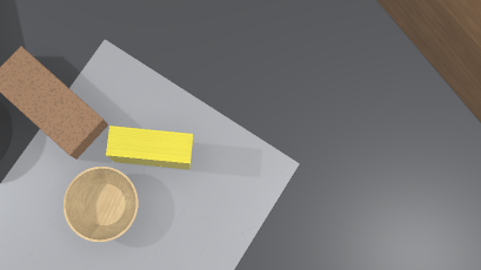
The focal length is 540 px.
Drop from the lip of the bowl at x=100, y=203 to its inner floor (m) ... 0.031
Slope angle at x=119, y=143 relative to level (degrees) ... 0
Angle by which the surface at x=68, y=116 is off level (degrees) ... 0
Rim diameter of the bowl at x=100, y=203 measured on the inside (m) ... 0.079
